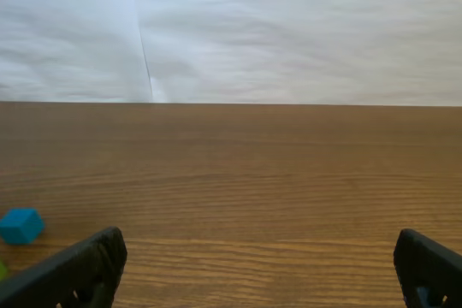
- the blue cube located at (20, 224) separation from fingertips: 32 cm.
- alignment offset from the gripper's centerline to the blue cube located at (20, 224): Left 26 cm / down 13 cm.
